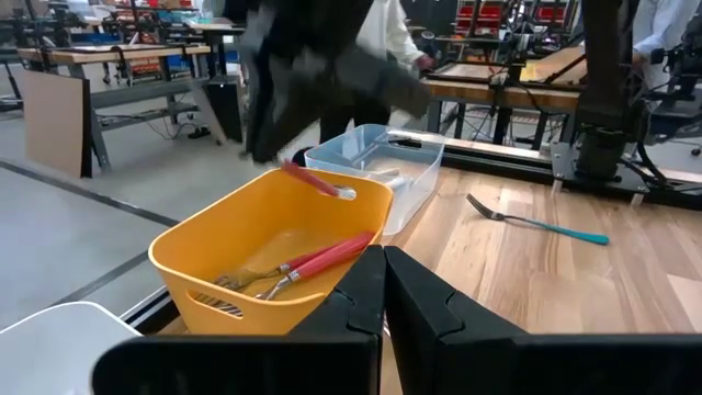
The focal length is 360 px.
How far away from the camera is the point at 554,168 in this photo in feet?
1.900

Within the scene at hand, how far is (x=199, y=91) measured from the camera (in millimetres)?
3424

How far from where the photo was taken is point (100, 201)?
2.361 meters

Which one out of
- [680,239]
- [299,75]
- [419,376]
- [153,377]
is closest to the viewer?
[153,377]

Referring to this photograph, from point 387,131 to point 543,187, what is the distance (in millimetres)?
277

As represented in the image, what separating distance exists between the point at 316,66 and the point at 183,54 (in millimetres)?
3838

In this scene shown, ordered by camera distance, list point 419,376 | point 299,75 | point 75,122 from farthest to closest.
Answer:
point 75,122, point 299,75, point 419,376

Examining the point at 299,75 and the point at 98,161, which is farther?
the point at 98,161

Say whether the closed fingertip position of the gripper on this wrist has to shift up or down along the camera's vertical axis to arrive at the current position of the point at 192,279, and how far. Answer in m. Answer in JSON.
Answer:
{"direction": "down", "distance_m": 0.032}

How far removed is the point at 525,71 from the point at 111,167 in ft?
10.092

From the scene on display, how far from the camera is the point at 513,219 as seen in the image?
47.4cm

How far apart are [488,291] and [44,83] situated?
3480 millimetres

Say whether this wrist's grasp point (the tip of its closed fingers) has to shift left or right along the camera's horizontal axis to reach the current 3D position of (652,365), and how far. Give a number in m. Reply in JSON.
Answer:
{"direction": "right", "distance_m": 0.020}

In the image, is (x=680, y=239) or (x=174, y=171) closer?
(x=680, y=239)

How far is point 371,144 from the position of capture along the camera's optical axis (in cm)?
62.8

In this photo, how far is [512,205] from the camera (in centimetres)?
51.0

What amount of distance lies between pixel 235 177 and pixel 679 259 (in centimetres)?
270.4

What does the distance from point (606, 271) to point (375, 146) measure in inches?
15.23

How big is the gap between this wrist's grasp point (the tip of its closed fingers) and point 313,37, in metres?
0.157

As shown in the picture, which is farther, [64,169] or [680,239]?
[64,169]

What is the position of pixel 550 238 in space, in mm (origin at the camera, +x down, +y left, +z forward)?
(47, -241, 433)

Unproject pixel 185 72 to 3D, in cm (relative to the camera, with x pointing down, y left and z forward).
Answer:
(-134.6, 176.7, 372.9)

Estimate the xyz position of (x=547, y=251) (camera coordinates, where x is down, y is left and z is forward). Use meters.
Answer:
(0.059, -0.225, 0.408)

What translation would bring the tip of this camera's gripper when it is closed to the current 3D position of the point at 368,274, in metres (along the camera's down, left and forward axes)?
(-0.002, 0.007, -0.028)

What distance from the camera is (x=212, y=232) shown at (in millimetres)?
318

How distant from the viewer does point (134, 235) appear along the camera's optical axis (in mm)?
1996

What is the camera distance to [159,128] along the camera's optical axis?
12.222 feet
